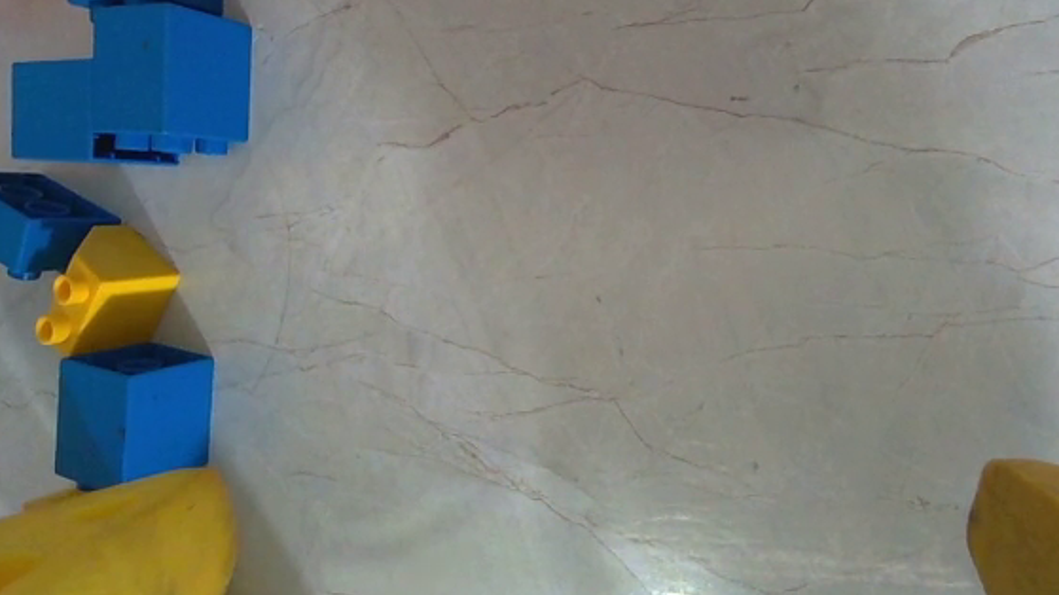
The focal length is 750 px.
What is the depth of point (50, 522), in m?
0.077
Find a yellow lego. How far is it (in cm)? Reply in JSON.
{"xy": [114, 290], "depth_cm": 23.8}
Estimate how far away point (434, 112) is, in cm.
21.9
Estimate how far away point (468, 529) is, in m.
0.218
